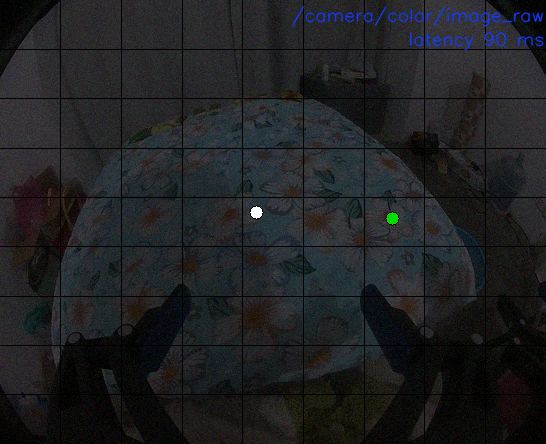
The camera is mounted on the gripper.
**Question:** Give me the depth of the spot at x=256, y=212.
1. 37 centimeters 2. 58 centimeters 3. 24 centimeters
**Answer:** 3.

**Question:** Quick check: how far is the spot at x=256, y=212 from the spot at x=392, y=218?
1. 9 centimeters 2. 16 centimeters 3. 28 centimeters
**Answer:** 2.

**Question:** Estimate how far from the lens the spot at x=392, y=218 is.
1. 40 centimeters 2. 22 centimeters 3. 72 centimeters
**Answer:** 2.

